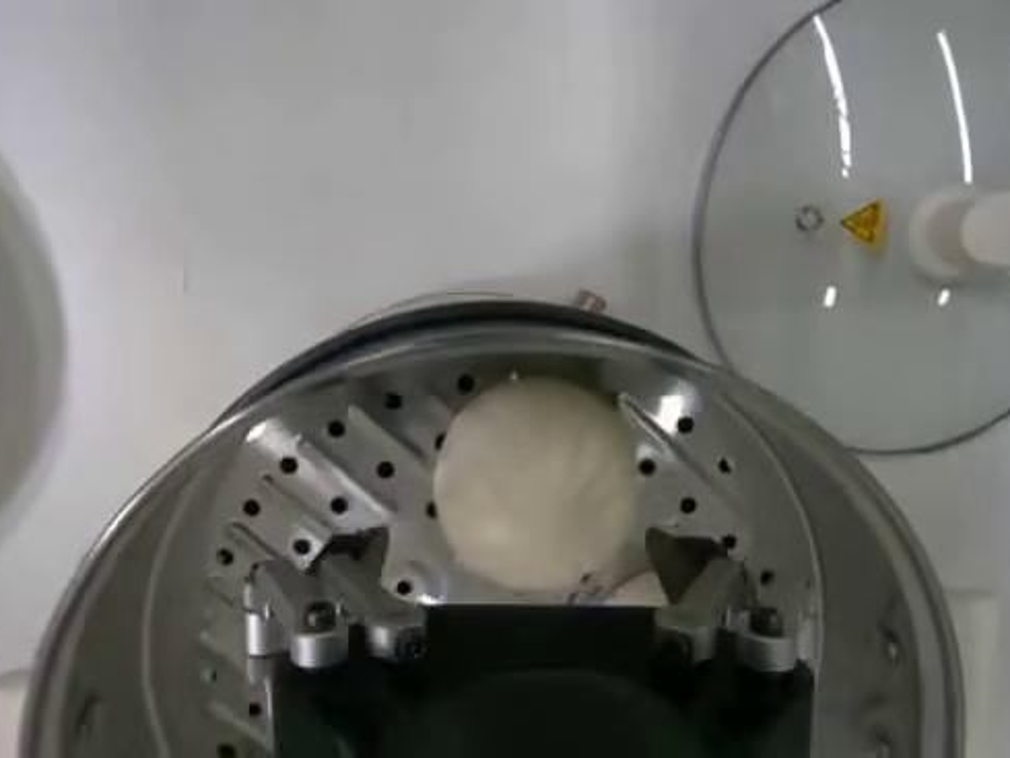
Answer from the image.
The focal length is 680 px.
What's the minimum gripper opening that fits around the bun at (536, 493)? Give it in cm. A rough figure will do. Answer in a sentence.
The bun at (536, 493) measures 8 centimeters across.
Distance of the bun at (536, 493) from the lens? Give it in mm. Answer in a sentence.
Measured from the camera, the bun at (536, 493) is 232 millimeters away.
